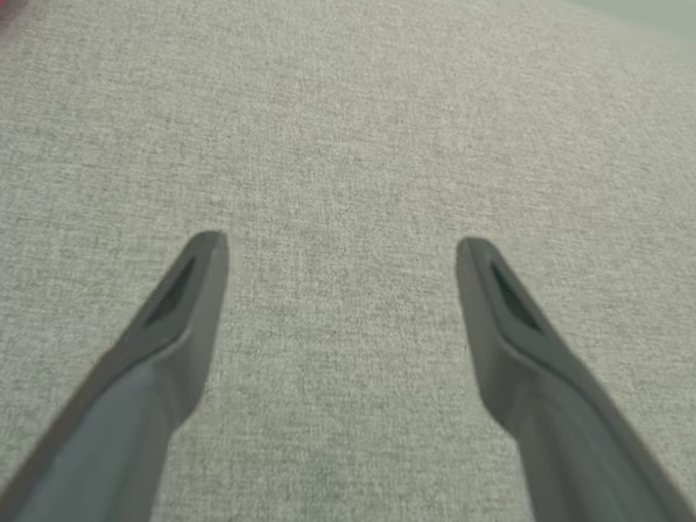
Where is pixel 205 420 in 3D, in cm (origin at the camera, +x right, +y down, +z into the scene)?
(-3.6, 4.1, 14.5)

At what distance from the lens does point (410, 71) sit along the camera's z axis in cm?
26.1

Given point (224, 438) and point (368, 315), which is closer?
point (224, 438)

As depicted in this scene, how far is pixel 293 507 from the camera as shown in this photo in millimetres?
142

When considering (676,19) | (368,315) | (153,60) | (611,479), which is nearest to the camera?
(611,479)

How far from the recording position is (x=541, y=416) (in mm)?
75

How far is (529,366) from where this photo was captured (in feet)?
0.26

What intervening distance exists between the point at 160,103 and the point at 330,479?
0.14m

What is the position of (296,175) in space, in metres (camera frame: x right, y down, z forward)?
(-0.018, -0.030, 0.198)

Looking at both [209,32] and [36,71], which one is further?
[209,32]

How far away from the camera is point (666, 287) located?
0.22 meters

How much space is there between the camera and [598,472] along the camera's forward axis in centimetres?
6.6

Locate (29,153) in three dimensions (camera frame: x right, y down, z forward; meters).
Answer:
(-0.099, -0.033, 0.169)

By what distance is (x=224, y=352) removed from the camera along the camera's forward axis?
0.15 meters

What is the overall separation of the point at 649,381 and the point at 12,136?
22.3cm

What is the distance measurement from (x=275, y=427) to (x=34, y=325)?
0.222 ft

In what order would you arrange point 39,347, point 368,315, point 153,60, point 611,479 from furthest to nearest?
point 153,60, point 368,315, point 39,347, point 611,479

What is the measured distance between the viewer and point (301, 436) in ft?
0.49

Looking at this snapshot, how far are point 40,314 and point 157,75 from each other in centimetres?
10.4

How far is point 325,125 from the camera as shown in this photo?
21.8 cm

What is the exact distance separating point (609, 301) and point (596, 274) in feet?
0.04

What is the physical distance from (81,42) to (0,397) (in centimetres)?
13.7

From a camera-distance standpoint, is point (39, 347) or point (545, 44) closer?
point (39, 347)
